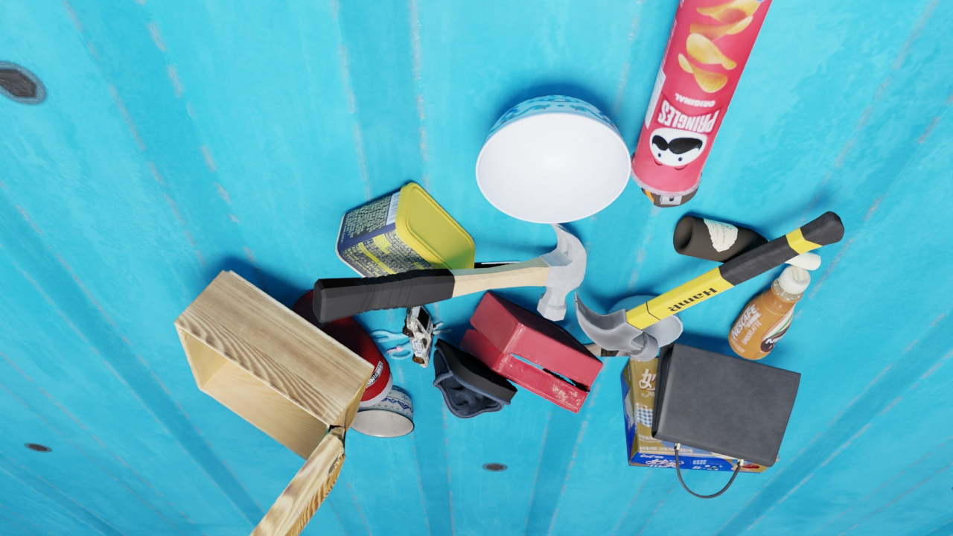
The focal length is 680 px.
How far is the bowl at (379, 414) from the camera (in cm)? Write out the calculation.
Edges: (351, 425), (414, 425)
Real size parallel to the image plane ≈ 10.8 cm
Size in pixels = 414 - 351 = 63 px
Depth = focal length · real size / size in pixels = 680 · 10.8 / 63 = 116.6 cm
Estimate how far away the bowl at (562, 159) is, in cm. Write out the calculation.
Edges: (475, 162), (631, 163)
Real size parallel to the image plane ≈ 15.1 cm
Size in pixels = √((631 - 475)² + (163 - 162)²) = 156 px
Depth = focal length · real size / size in pixels = 680 · 15.1 / 156 = 65.8 cm
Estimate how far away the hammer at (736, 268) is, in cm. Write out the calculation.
Edges: (604, 351), (826, 212)
Real size parallel to the image plane ≈ 30.6 cm
Size in pixels = √((826 - 604)² + (351 - 212)²) = 262 px
Depth = focal length · real size / size in pixels = 680 · 30.6 / 262 = 79.4 cm
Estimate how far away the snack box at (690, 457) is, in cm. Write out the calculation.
Edges: (630, 465), (769, 465)
Real size parallel to the image plane ≈ 21.0 cm
Size in pixels = 769 - 630 = 139 px
Depth = focal length · real size / size in pixels = 680 · 21.0 / 139 = 102.7 cm
